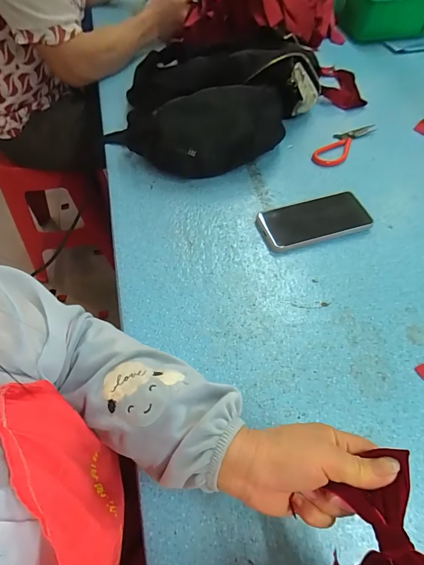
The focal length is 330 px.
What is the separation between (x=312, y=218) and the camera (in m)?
0.515

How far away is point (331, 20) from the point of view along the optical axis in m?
0.873

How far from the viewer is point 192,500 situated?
0.299 m

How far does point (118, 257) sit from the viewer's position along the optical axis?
472 mm

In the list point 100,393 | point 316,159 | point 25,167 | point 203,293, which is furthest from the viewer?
point 25,167

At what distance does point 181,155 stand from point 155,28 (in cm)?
47.1

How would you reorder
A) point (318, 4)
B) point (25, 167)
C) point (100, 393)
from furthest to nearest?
point (25, 167) → point (318, 4) → point (100, 393)

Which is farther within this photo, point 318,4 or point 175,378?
point 318,4

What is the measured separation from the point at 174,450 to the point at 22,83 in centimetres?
83.7

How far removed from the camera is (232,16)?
742 millimetres

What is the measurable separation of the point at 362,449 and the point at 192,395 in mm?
139

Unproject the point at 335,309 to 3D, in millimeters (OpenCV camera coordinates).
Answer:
(161, 38, 436)

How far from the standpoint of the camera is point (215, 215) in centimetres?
52.8

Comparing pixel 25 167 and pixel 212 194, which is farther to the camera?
pixel 25 167

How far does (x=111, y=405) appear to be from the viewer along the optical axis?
265mm

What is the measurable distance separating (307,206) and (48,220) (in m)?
1.198

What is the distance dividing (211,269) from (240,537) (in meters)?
0.317

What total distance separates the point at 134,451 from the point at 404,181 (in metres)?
0.590

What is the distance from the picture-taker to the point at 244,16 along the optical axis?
0.740 metres

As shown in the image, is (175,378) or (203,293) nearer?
(175,378)

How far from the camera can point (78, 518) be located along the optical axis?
20.2cm

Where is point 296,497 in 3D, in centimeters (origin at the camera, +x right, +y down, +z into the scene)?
(6.6, 17.0, 24.1)

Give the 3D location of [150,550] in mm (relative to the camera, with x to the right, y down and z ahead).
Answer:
(-57, 249, 272)
